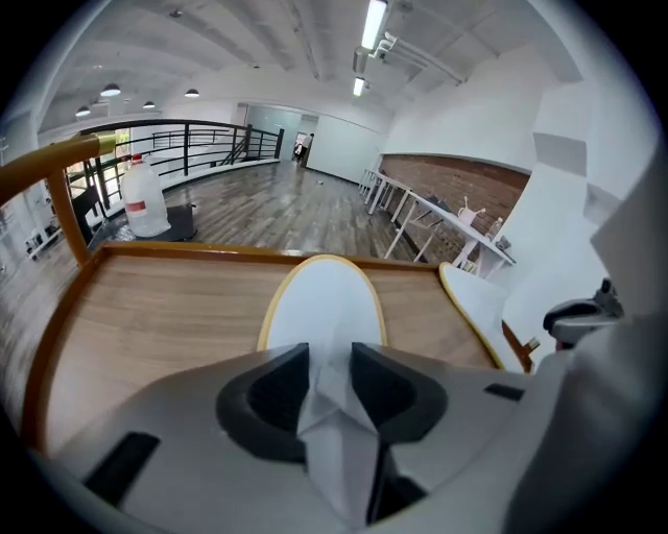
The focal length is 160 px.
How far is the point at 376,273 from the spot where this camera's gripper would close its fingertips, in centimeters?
13.7

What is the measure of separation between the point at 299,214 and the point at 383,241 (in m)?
1.19

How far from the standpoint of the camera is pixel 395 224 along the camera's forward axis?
2923 mm

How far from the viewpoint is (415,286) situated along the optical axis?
0.770ft

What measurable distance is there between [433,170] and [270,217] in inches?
99.46

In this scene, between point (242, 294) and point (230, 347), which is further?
point (242, 294)

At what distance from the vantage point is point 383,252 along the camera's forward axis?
1813 millimetres

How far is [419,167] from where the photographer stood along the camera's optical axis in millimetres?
2450

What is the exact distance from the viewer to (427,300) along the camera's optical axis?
0.714 feet

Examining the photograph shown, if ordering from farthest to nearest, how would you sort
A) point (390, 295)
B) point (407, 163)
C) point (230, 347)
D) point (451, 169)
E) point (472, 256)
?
point (407, 163) → point (451, 169) → point (472, 256) → point (390, 295) → point (230, 347)

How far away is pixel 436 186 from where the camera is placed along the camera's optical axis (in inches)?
74.80

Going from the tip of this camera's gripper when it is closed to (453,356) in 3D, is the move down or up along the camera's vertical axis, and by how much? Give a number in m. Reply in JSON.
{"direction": "down", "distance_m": 0.060}

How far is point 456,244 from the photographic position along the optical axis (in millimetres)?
1439

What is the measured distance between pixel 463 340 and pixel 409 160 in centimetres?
395.0

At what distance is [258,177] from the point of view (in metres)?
2.83

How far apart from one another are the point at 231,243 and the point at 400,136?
4.62 meters

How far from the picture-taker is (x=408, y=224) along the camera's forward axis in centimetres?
243.2

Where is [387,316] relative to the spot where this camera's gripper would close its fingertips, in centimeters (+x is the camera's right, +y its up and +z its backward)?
(5.8, -0.6, -6.3)

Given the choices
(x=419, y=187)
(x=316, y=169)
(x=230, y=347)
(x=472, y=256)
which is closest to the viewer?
(x=230, y=347)

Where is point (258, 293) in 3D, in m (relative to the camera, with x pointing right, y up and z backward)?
(-0.071, -0.026, -0.143)

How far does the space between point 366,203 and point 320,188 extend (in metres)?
1.15

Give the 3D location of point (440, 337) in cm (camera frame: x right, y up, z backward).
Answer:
(14.3, -9.3, -17.1)

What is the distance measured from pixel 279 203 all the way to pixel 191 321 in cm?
222.7

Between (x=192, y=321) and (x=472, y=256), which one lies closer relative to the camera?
(x=192, y=321)

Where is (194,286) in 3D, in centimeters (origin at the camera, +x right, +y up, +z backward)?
(-13.3, -1.9, -12.4)

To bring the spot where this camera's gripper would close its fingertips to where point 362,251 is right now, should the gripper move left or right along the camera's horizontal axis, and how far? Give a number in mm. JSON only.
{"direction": "right", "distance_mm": 334}
